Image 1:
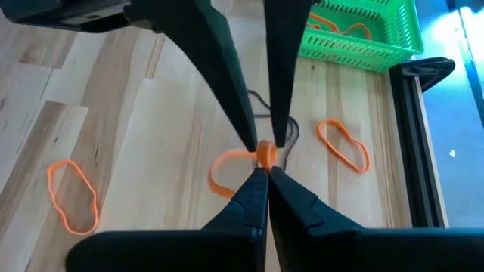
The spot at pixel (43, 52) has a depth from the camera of 10.8 inches.
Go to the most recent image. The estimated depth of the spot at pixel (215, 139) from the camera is 10.5 inches.
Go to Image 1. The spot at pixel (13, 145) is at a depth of 9.2 inches.
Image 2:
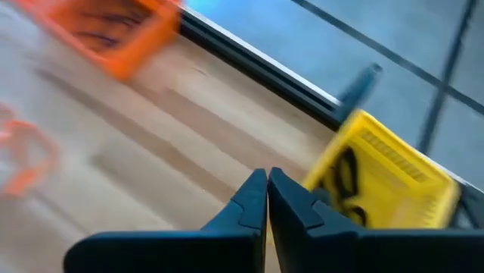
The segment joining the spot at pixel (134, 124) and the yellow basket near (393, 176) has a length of 11.1 inches.
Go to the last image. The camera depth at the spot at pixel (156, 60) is 11.4 inches.
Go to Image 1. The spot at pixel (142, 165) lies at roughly 9.7 inches from the camera.
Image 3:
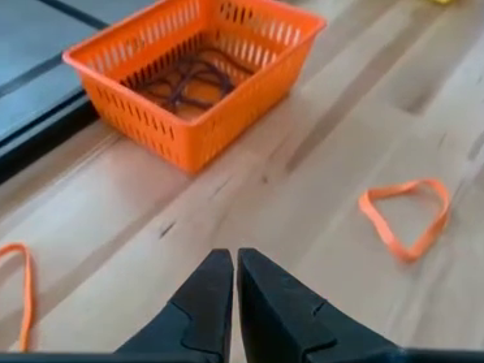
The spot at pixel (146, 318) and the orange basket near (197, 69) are 8.3 inches apart.
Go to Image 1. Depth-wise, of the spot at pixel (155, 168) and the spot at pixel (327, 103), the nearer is the spot at pixel (155, 168).
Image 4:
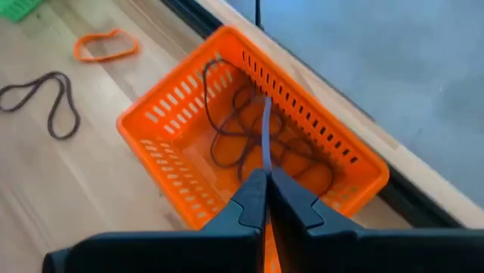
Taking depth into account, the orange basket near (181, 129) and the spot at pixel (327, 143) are 4.9 inches apart.
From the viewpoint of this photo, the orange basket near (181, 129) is 8.6 inches away.
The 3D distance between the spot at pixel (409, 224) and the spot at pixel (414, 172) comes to 1.6 inches.
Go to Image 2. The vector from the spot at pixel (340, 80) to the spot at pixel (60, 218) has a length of 55.3 inches.
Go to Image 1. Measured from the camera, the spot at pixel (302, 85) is 12.2 inches away.
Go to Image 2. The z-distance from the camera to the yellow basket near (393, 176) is 10.4 inches.
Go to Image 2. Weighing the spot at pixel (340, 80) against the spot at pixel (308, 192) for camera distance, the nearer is the spot at pixel (308, 192).
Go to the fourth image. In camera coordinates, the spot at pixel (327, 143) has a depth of 7.0 inches.
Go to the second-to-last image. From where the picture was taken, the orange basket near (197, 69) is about 13.6 inches away.
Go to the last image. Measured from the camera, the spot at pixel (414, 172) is 7.0 inches away.
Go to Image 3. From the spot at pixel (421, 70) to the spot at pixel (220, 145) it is 8.0 inches.
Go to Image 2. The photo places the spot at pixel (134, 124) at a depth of 10.1 inches.
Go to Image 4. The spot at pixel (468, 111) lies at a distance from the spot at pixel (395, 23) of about 19.6 inches.
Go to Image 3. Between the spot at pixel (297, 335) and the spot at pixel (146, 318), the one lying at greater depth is the spot at pixel (146, 318).
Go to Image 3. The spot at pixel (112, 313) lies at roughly 8.2 inches from the camera.
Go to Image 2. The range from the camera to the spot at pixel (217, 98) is 11.2 inches.
